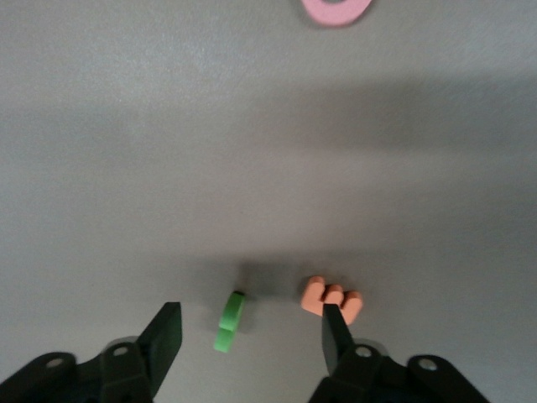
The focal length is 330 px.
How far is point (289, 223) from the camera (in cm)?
18.2
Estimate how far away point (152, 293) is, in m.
0.210
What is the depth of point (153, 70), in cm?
16.3
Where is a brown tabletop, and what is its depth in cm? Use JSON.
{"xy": [252, 168], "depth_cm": 17.4}
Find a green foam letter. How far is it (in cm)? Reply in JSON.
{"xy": [228, 321], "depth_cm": 18.5}
